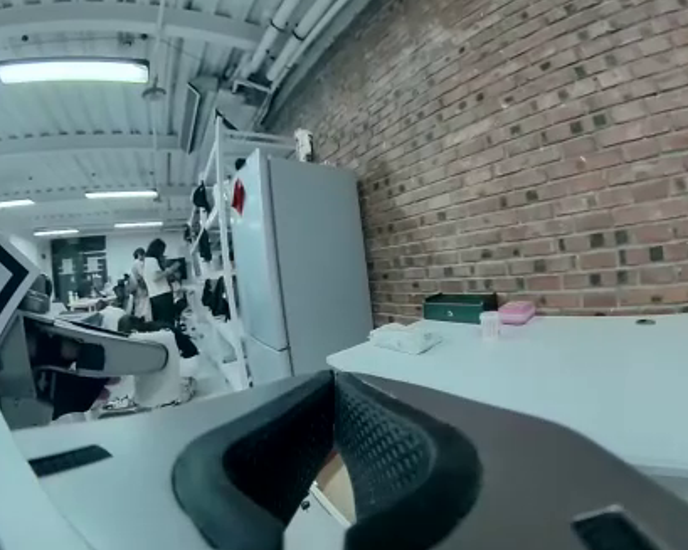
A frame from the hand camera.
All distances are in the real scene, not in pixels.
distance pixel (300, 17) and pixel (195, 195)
From pixel (300, 17) to pixel (195, 195) it is 167.1 cm.
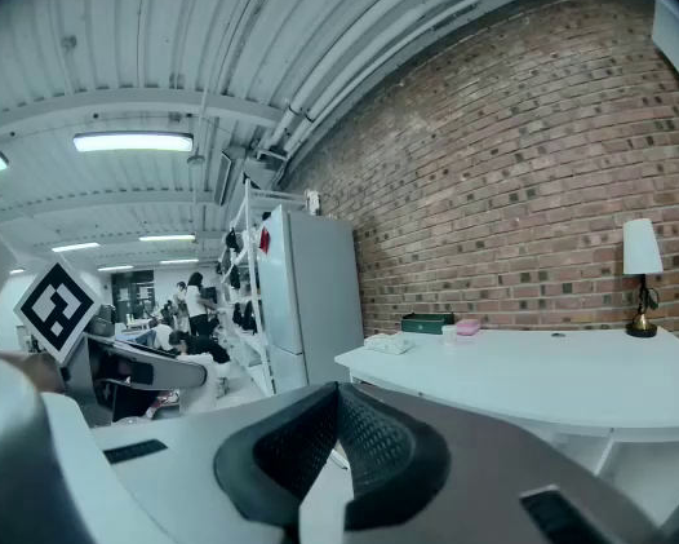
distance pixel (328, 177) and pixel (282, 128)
From pixel (328, 177) to pixel (282, 128) it is 65.5 cm.
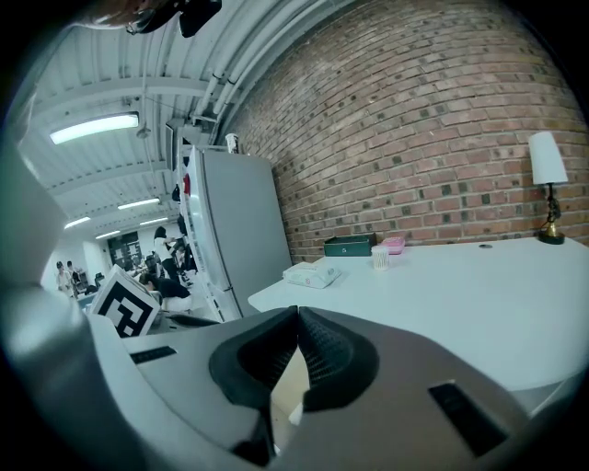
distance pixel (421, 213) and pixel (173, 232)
From pixel (421, 213) to pixel (173, 232) it is 669.2 cm.
